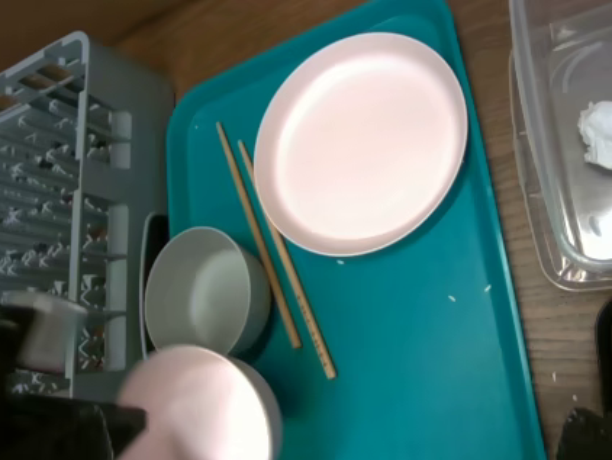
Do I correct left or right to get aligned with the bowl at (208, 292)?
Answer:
Left
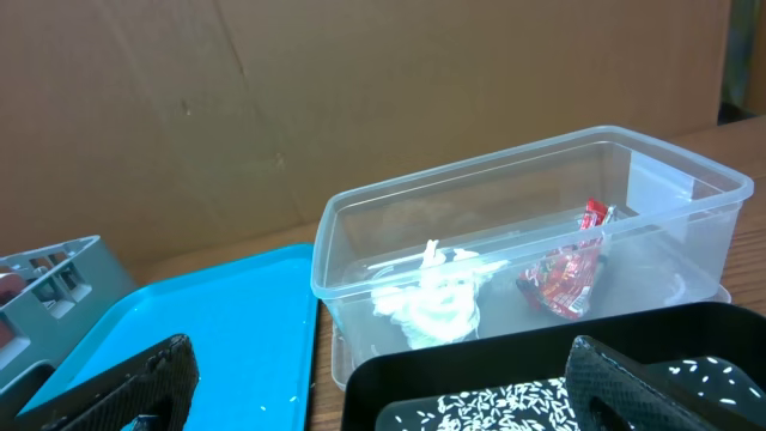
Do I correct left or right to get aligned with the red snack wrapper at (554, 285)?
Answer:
Right
